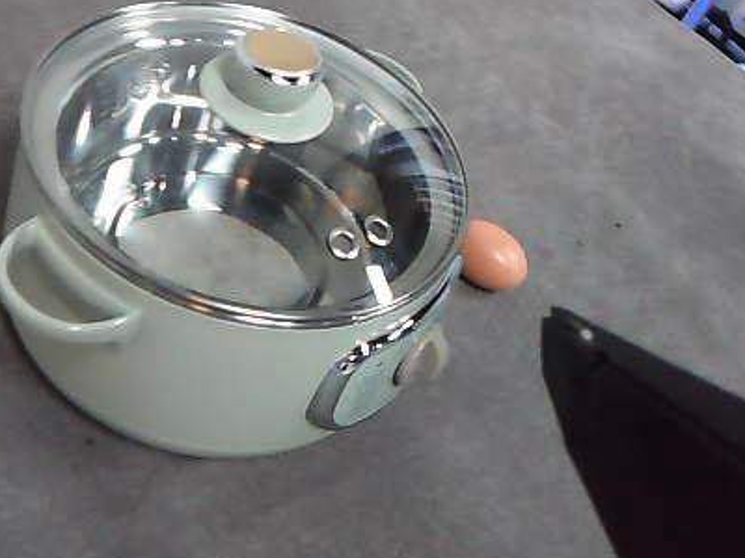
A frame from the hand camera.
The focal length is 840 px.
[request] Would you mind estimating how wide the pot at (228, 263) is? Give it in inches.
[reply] 9.0 inches.
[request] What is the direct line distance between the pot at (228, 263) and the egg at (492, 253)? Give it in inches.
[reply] 7.4 inches.
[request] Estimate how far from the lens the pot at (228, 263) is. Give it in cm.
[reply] 54.1 centimeters.
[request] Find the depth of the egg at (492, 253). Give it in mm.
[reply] 586 millimeters.
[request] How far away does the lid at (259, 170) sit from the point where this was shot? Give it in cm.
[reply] 56.0 centimeters.
